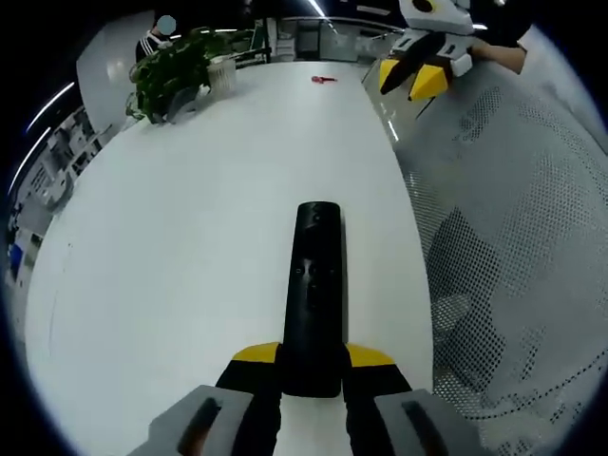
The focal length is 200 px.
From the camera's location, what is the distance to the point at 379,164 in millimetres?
232

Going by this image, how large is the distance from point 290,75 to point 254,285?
32.15 inches

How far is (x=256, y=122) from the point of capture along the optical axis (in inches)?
12.03

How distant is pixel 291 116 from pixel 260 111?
0.080 metres

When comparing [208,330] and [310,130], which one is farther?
[310,130]

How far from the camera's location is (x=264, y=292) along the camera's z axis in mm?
147

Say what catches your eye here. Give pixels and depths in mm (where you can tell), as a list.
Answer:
- grey mesh chair (513, 237)
- long black remote control (316, 285): 130 mm
- potted plant (176, 71)
- white table (190, 237): 172 mm

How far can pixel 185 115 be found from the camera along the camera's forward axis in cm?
37.3

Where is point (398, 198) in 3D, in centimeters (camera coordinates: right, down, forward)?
(9.2, -5.1, 20.1)

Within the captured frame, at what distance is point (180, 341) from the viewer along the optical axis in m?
0.120

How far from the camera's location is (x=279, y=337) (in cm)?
12.9

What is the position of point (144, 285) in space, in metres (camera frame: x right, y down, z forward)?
(-0.167, 0.040, 0.142)

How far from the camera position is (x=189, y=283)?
147 millimetres

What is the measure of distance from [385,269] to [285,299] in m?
0.084

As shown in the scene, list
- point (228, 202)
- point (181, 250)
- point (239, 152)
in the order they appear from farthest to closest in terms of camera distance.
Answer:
point (239, 152) > point (228, 202) > point (181, 250)

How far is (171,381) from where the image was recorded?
0.101m

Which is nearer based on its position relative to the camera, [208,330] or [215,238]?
[208,330]

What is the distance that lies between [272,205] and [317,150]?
0.364ft
